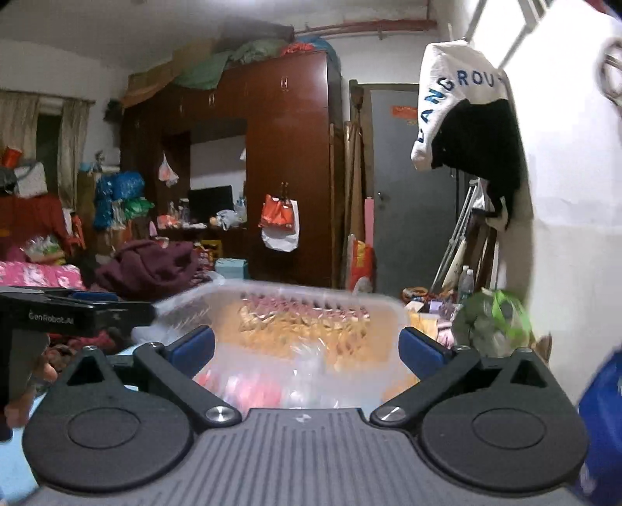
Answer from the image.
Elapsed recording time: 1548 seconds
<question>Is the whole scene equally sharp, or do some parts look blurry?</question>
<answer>Some parts look blurry, such as the contents of the translucent container in the middle.</answer>
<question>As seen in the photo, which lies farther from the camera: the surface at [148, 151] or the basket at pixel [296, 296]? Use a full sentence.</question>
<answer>Between the basket at pixel [296, 296] and the surface at [148, 151], the one that lies farther from the camera is the surface at [148, 151].</answer>
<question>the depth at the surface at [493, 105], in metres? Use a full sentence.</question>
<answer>Along the camera's viewing axis, the surface at [493, 105] is 0.914 m out.</answer>
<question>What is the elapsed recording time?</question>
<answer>1548 seconds</answer>
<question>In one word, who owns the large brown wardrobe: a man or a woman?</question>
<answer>Unknown</answer>
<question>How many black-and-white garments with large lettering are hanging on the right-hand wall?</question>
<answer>There is one such garment hanging there.</answer>
